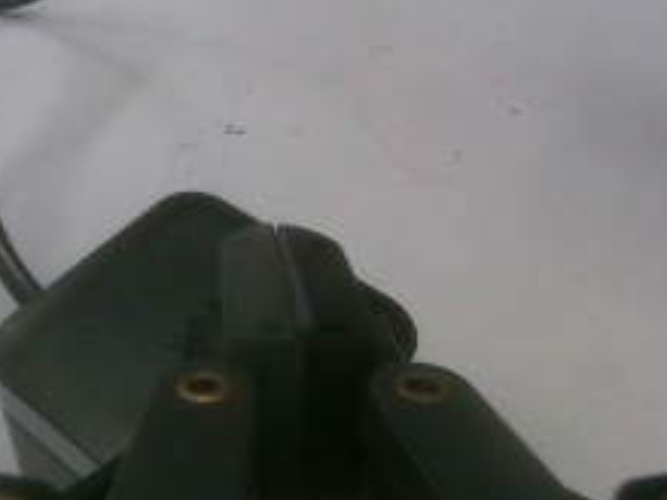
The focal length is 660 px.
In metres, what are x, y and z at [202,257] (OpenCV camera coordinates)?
(-0.025, 0.001, 0.121)

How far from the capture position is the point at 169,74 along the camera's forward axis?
264 millimetres

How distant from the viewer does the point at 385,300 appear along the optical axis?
0.360ft

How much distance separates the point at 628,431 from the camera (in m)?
0.197

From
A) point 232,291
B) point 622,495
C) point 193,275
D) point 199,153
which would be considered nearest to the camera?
point 622,495

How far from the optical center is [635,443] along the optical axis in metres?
0.195

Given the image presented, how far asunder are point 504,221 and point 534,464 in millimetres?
189

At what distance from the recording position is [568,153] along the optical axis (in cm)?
28.4

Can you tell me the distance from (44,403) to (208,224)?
1.92 inches

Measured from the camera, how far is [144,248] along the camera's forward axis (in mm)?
124

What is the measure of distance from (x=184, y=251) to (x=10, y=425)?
0.044m

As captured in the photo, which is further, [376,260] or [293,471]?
[376,260]

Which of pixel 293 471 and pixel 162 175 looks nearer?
pixel 293 471

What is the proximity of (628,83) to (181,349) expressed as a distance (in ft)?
0.990

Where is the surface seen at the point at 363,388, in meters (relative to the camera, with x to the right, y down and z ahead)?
(0.003, 0.015, 0.075)

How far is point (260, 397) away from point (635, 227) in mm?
218

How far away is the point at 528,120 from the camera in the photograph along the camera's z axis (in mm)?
296

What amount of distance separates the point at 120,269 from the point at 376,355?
58mm

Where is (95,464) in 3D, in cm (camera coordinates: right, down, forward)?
(-3.4, 3.1, 9.0)

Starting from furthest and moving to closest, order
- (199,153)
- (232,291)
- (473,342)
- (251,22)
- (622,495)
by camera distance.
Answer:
1. (251,22)
2. (199,153)
3. (473,342)
4. (232,291)
5. (622,495)

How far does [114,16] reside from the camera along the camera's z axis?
287 millimetres

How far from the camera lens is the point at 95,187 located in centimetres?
21.2

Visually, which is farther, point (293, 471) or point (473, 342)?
point (473, 342)
